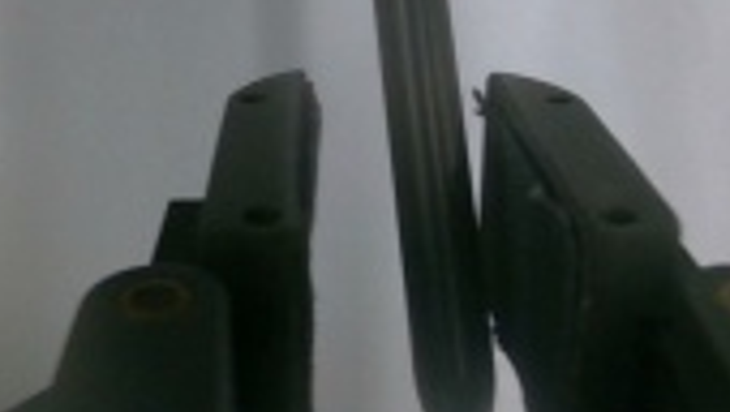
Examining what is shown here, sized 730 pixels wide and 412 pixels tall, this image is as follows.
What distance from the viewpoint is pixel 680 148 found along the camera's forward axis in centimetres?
17.0

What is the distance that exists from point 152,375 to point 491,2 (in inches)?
4.78

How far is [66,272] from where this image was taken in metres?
0.175

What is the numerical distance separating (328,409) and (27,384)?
5.7 cm

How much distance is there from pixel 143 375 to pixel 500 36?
4.72 inches

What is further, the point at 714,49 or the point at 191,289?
the point at 714,49

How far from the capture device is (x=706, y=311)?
2.71 inches

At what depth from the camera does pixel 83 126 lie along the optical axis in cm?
17.3

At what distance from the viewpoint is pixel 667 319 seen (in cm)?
7.3

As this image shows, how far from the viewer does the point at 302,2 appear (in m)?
0.170

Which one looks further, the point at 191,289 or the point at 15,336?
the point at 15,336

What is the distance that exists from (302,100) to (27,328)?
100 millimetres

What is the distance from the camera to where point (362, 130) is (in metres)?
0.171

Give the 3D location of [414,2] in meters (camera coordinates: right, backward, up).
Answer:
(0.005, -0.092, 0.020)

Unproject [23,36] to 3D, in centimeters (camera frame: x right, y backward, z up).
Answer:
(-6.5, -17.2, 3.2)

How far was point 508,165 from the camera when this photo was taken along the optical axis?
0.089 metres

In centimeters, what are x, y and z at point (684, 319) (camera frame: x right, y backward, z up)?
(2.3, -7.0, -0.8)

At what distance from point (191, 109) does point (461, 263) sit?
93 millimetres

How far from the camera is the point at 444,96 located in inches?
3.65
